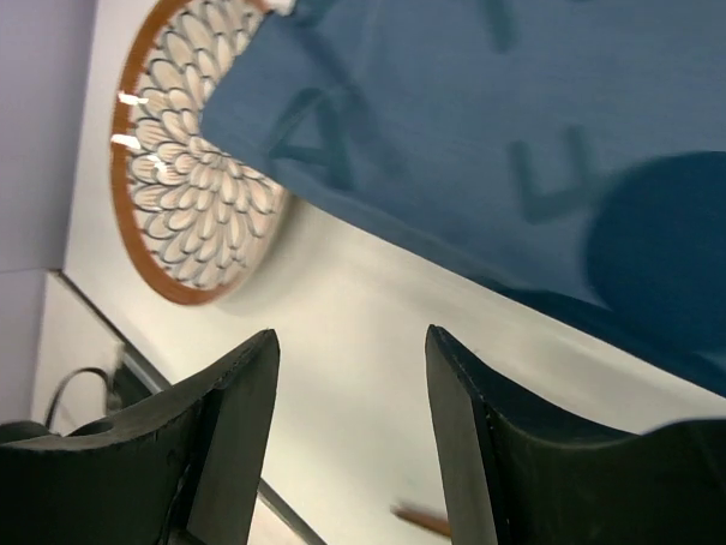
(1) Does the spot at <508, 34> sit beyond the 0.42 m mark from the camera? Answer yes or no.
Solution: No.
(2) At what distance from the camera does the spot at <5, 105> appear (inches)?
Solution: About 17.9 in.
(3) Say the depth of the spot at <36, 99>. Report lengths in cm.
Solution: About 47.0 cm.
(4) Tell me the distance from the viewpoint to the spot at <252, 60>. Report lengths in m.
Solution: About 0.255 m.
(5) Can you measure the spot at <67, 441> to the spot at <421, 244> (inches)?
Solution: About 7.2 in.
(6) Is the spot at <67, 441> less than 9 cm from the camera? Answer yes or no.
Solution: Yes.
